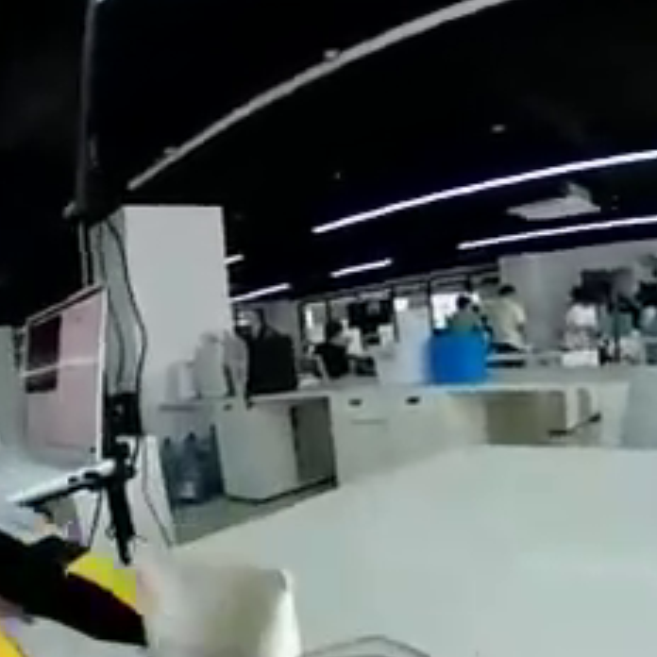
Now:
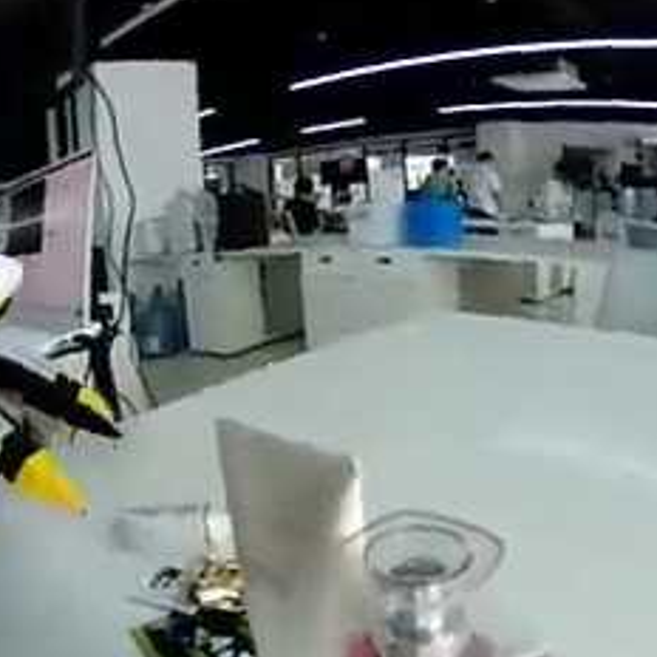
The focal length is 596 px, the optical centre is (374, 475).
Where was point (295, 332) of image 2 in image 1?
[328, 477]
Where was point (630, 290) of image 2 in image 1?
[651, 402]
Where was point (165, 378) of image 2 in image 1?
[198, 523]
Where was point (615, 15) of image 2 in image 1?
[618, 131]
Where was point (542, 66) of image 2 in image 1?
[554, 191]
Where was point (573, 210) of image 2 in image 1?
[596, 336]
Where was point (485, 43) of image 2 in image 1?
[498, 173]
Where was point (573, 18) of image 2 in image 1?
[578, 138]
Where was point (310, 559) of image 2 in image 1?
out of view
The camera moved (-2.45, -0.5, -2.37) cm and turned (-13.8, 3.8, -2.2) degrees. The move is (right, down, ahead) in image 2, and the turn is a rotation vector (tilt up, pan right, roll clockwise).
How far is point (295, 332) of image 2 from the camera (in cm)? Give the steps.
In image 1: (328, 477)
Lens distortion: small
Without the rotation = (328, 477) rotated by (13.8, -3.8, 2.2) degrees = (289, 328)
Shift in x = 289 − 295 = -6 px, too small to triangulate
Depth by eye ≈ 405.7 cm
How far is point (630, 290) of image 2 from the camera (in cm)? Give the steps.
In image 1: (651, 402)
Lens distortion: too large to triangulate
Depth by eye ≈ 118.8 cm
